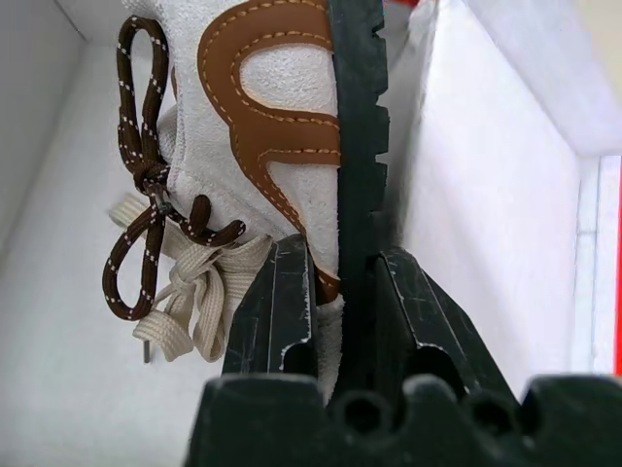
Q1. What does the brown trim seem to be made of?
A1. It seems to be made of leather or a leather-like material.

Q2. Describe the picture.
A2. A black gripper holds a light-coloured shoe with brown trim, a dark sole and tied laces over a white, box-like space.

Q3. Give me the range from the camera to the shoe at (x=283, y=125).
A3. Somewhere near 8.8 centimeters.

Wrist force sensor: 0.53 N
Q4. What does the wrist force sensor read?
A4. The wrist force sensor reads 0.53 N.

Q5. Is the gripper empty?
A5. No, it has a shoe between its fingers.

